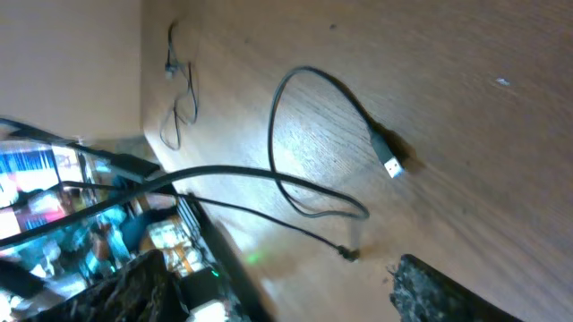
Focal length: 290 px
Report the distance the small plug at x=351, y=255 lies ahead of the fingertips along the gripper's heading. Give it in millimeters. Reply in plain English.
The forward distance from the fingertips along the gripper's axis to the small plug at x=351, y=255 is 162 mm.

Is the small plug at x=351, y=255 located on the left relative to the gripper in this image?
No

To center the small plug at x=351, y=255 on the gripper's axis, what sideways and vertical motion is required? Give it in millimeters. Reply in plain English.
To line the gripper up with the small plug at x=351, y=255 in its own frame, it should move 69 mm right and 144 mm down.

